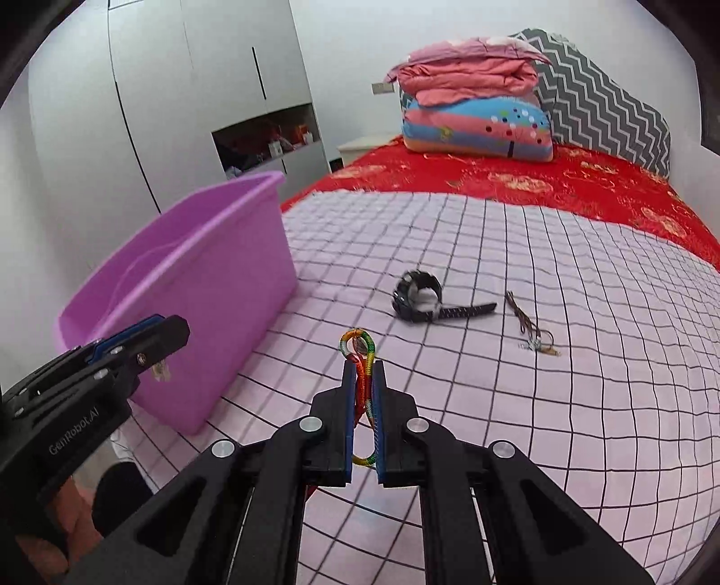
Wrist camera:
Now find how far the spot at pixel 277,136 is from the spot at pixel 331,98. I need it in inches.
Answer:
Taking depth into account, the spot at pixel 331,98 and the spot at pixel 277,136 are 21.7 in apart.
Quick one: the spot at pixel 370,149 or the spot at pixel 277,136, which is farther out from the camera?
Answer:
Of the spot at pixel 277,136 and the spot at pixel 370,149, the one sitting further away is the spot at pixel 277,136.
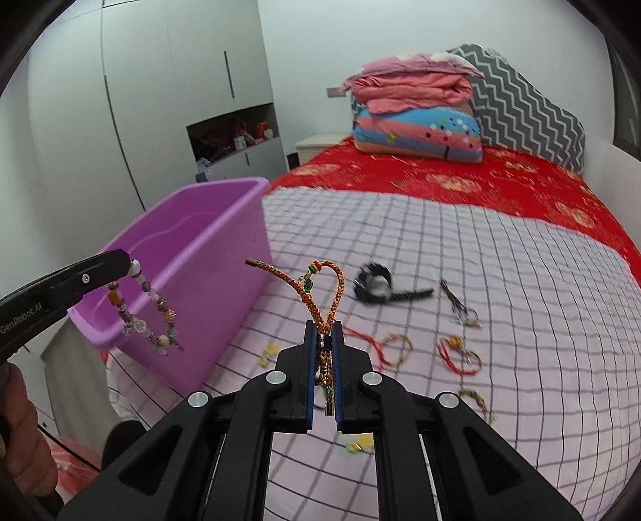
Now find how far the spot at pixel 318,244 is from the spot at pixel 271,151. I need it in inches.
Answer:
Taking depth into account, the spot at pixel 271,151 and the spot at pixel 318,244 are 80.3 in apart.
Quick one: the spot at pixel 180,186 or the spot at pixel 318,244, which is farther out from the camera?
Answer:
Of the spot at pixel 318,244 and the spot at pixel 180,186, the one sitting further away is the spot at pixel 180,186.
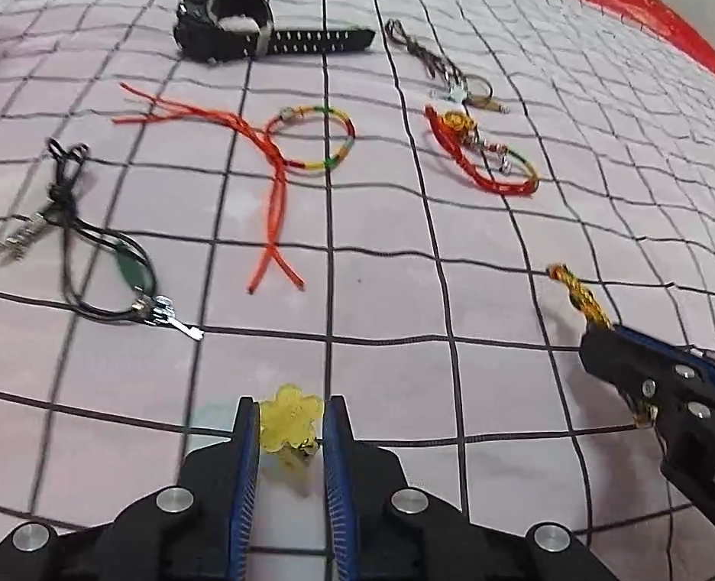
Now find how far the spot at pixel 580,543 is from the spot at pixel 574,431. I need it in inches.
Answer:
Taking depth into account, the spot at pixel 574,431 and the spot at pixel 580,543 are 4.3 in apart.
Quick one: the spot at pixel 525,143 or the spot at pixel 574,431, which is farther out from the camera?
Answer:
Of the spot at pixel 574,431 and the spot at pixel 525,143, the one sitting further away is the spot at pixel 525,143.
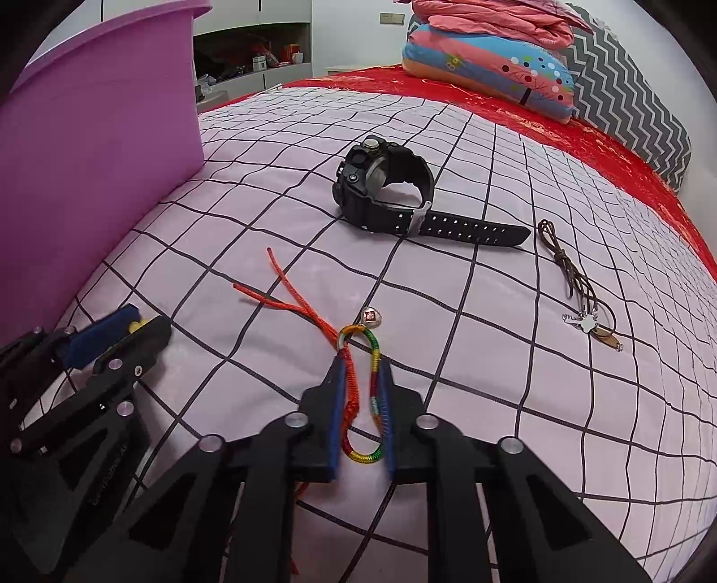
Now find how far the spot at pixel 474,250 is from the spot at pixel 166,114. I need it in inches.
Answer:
Taking depth into account, the spot at pixel 166,114 and the spot at pixel 474,250 are 10.7 in apart.
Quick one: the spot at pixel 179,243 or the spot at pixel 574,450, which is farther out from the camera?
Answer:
Of the spot at pixel 574,450 and the spot at pixel 179,243, the one sitting further away is the spot at pixel 179,243.
